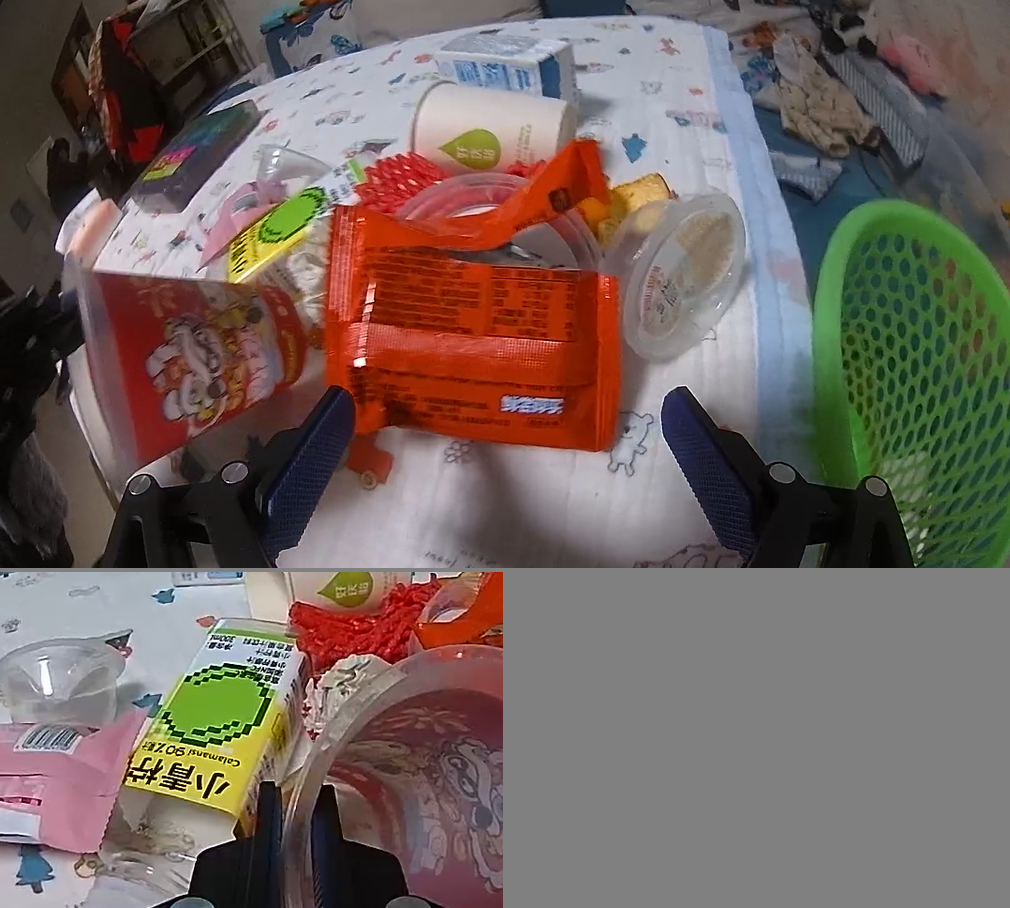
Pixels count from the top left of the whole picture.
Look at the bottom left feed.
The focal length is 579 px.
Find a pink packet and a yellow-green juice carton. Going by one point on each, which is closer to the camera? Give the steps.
Pink packet: at (35, 786), depth ≈ 20.3 cm
Yellow-green juice carton: at (216, 730), depth ≈ 22.7 cm
Compare the depths: 20.3 < 22.7
Answer: pink packet
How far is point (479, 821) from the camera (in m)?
0.152
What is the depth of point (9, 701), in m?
0.253
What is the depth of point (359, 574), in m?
0.315
